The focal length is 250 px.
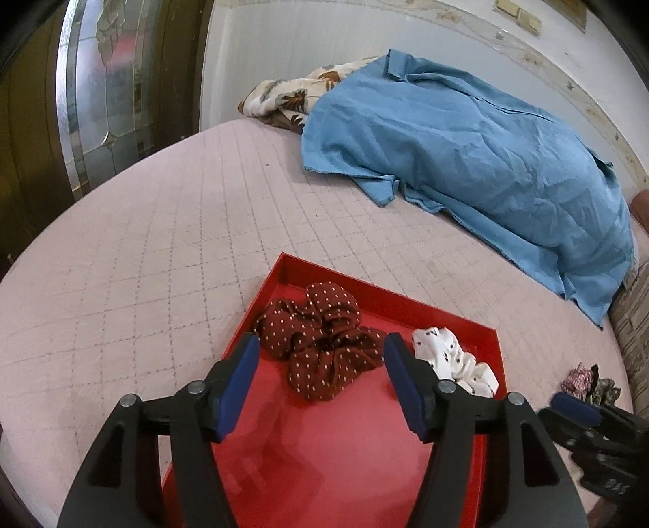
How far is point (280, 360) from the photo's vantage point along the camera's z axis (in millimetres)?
181

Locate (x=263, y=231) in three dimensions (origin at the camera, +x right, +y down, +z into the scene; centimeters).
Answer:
(-7.2, -4.9, 29.6)

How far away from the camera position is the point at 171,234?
25.8cm

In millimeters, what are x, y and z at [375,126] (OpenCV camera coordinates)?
(103, -285, 424)

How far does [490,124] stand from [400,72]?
0.963 ft

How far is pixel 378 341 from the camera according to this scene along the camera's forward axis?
0.17 metres

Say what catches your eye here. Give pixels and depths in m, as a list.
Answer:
- pink quilted bed [162, 243]: 0.245 m

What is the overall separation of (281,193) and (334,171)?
10.4 centimetres

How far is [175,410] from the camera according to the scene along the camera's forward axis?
0.06m

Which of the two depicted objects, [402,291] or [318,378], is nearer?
[318,378]

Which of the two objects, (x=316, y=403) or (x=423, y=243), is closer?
(x=316, y=403)

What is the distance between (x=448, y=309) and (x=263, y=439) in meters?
0.25

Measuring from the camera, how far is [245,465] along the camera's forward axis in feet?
0.40

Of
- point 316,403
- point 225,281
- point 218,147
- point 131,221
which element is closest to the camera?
point 316,403

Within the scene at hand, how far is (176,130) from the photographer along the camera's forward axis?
2.428 ft

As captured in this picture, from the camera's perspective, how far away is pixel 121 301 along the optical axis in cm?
18.2

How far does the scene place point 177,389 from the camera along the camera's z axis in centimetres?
14.7

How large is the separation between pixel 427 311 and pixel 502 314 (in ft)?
0.59
